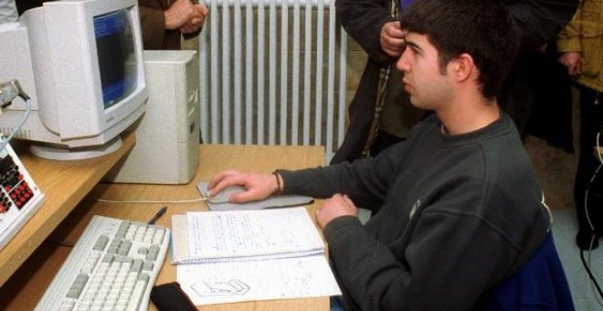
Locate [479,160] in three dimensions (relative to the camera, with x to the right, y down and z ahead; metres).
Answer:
(0.33, 0.01, 1.26)

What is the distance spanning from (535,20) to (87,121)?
146 centimetres

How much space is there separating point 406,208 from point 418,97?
234mm

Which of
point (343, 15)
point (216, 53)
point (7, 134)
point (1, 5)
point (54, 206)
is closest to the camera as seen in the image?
point (54, 206)

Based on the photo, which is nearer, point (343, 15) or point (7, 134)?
point (7, 134)

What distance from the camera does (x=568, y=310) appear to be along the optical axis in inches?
46.4

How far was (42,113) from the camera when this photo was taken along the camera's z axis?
54.4 inches

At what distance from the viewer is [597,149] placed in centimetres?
186

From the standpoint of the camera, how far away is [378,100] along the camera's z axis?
241cm

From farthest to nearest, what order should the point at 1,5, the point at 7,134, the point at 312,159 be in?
the point at 312,159 → the point at 1,5 → the point at 7,134

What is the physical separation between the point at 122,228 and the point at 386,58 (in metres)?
1.19

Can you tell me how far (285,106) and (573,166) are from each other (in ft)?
4.86

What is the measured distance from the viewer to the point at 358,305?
133cm

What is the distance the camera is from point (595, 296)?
2.65 m

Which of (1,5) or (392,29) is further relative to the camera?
(392,29)

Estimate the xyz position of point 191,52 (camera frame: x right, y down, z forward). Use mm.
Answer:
(-294, -274, 1833)

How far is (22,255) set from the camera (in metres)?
1.06

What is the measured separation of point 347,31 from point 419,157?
1085mm

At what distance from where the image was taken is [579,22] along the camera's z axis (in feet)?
9.21

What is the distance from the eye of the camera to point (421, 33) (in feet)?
4.64

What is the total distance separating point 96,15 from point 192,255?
0.51 meters

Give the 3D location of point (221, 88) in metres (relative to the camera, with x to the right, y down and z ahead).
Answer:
(-0.40, -0.33, 3.39)
